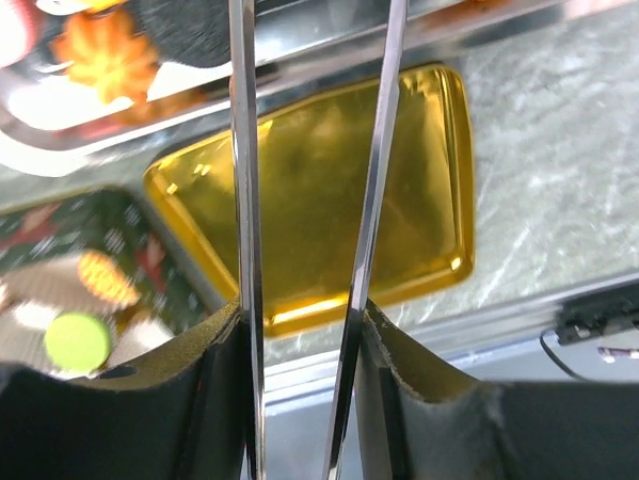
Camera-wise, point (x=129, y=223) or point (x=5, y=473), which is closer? Point (x=5, y=473).
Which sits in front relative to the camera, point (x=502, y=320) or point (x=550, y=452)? Point (x=550, y=452).
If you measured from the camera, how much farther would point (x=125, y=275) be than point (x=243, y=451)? 9.8 cm.
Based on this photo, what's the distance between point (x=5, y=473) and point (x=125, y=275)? 19.2 cm.
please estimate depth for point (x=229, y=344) 9.6 cm.
